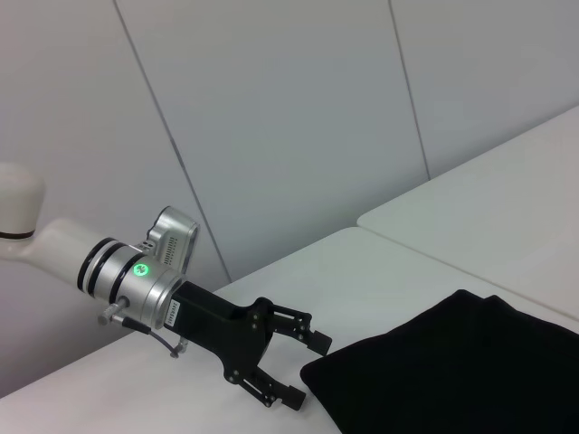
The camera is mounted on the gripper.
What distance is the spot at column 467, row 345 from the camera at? 526 mm
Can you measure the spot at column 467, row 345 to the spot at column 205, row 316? 249 mm
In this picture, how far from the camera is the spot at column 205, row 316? 475 mm
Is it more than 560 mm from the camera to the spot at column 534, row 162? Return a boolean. True
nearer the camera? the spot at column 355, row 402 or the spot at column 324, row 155 The spot at column 355, row 402
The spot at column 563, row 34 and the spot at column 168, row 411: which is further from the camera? The spot at column 563, row 34
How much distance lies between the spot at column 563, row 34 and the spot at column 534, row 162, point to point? 311 mm
